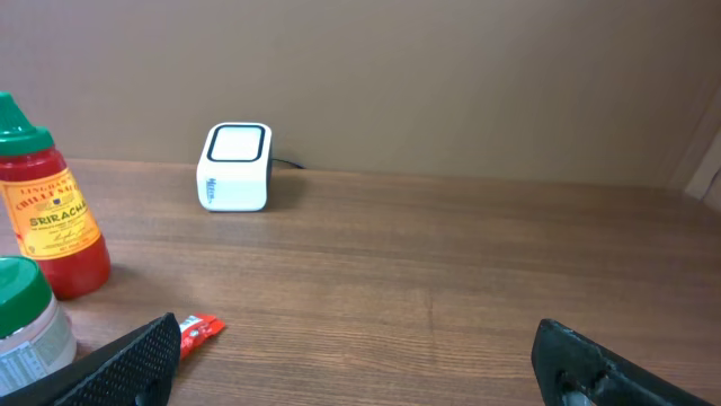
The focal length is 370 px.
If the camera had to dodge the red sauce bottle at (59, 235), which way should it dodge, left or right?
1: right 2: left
1
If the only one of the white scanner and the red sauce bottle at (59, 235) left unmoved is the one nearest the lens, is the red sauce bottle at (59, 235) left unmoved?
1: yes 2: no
1
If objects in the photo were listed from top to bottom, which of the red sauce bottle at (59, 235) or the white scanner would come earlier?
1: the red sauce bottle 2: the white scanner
2
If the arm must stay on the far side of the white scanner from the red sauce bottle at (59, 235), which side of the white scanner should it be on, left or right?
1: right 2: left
1
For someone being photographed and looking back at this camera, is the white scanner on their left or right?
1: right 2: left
1
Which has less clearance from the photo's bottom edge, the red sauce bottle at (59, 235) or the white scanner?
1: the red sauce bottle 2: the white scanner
1
